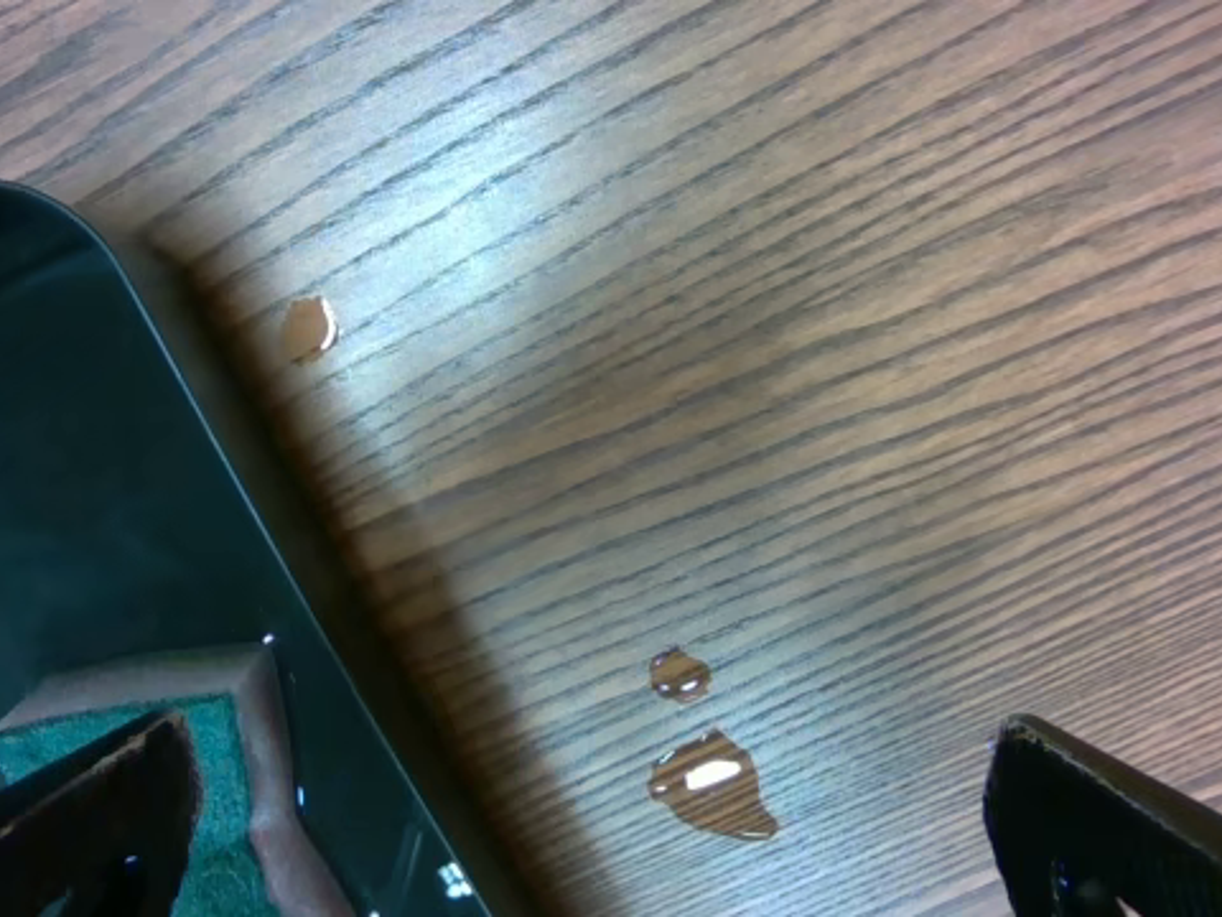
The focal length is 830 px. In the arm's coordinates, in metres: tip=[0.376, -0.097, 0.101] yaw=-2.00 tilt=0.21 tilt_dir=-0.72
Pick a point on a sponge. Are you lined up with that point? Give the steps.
Sponge: pixel (258, 874)
Going straight down, the gripper lands at: (563, 499)
Gap right in the picture ≈ -0.073 m
Gap up in the picture ≈ -0.086 m
Picture right, in the arm's axes = (cos(yaw), sin(yaw)) = (cos(-2.00), sin(-2.00)) = (-0.416, -0.909)
Picture up, in the arm's axes = (-sin(yaw), cos(yaw)) = (0.909, -0.416)
Move = gap right · picture right + gap up · picture up = -0.073 · (-0.416, -0.909) + (-0.086) · (0.909, -0.416) = (-0.048, 0.102) m
New position = tip + move = (0.376, -0.097) + (-0.048, 0.102) = (0.328, 0.005) m
Length of the move = √((-0.048)² + 0.102²) = 0.113 m
Lined up (within 0.02 m)? 0.113 ≥ 0.02, so no
